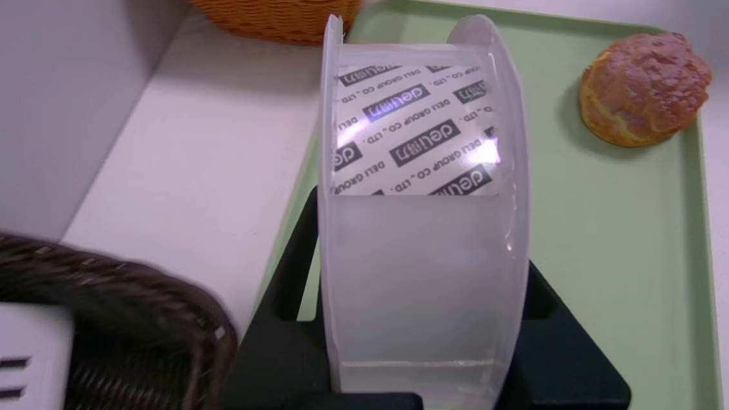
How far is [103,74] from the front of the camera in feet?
1.026

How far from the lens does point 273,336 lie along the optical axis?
0.258 feet

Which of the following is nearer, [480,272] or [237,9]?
[480,272]

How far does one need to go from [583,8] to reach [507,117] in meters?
0.359

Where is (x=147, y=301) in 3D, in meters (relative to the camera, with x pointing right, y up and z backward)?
(-0.093, -0.041, -0.176)

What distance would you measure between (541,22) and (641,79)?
11.9 centimetres

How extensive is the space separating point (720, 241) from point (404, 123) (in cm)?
29.5

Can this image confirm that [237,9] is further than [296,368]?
Yes

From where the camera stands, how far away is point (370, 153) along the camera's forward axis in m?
0.077

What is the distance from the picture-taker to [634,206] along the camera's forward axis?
0.920 feet

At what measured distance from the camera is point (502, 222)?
74 mm

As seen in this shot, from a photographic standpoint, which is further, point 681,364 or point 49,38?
point 49,38

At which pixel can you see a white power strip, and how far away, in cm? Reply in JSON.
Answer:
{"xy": [6, 366], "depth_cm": 20.0}

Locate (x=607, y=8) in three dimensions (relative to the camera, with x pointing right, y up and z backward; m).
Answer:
(0.209, 0.170, -0.358)

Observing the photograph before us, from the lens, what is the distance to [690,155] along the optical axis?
288 mm

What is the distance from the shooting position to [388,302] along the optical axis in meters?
0.074

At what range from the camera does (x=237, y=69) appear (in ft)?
1.178

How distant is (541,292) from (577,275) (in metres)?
0.203
